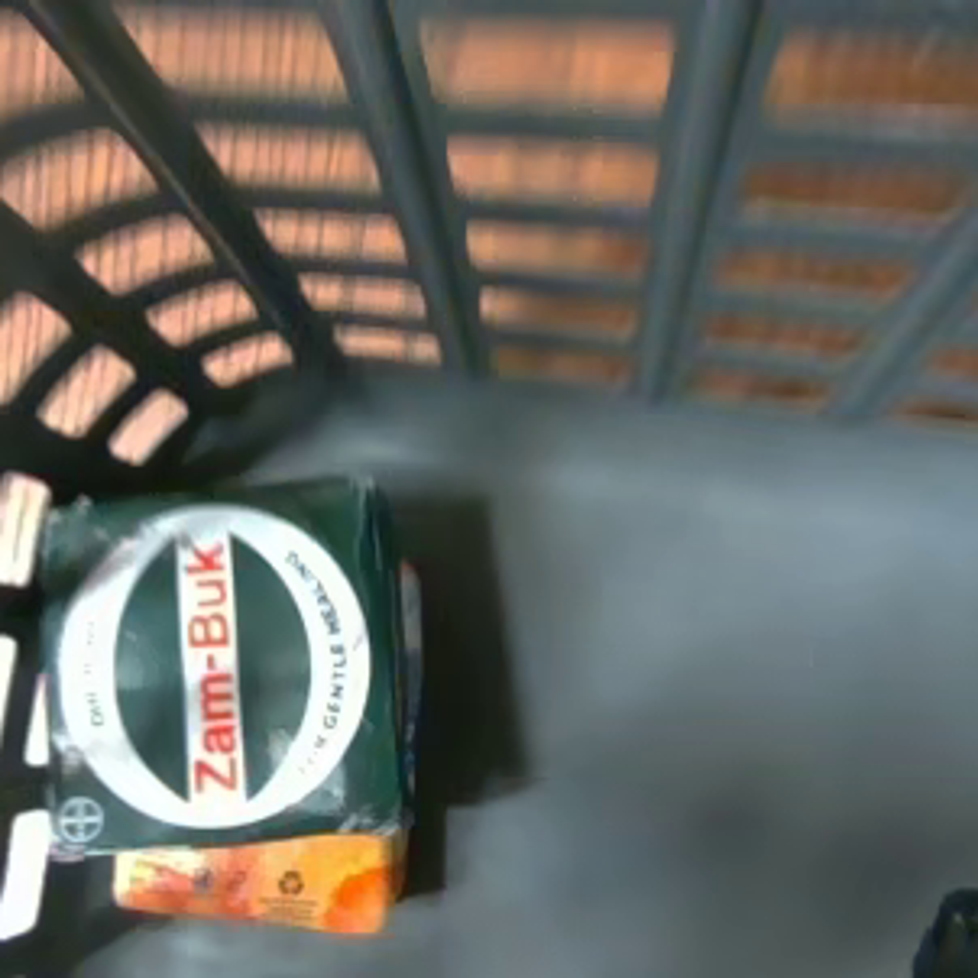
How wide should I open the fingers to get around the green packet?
My estimate is 6.4cm.
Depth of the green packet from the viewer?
Depth: 18.8cm.
